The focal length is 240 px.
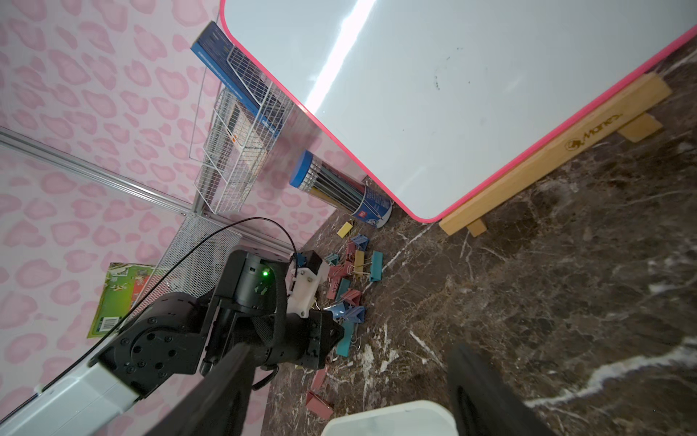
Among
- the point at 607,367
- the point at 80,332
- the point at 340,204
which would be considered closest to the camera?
the point at 607,367

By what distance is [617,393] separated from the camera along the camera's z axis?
17.1 cm

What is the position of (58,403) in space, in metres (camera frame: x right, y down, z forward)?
(-0.240, 0.144, 0.203)

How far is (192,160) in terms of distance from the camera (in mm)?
730

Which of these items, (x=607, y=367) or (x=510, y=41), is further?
(x=510, y=41)

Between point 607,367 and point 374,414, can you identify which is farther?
point 374,414

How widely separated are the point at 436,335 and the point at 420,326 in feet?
0.10

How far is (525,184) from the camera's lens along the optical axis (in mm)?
233

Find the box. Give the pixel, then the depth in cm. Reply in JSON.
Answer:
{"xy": [388, 418], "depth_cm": 26.4}

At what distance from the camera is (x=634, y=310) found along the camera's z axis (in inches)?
7.01

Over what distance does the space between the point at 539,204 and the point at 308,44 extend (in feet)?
0.97

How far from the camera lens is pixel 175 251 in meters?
0.69

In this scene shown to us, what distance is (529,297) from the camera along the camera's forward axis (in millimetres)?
238

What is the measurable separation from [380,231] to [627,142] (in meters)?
0.35

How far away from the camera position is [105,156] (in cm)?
73.0

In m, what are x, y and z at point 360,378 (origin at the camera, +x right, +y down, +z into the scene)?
(0.025, 0.243, 0.399)

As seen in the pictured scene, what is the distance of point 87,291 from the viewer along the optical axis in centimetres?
63.4

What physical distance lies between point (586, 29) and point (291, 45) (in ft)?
0.86
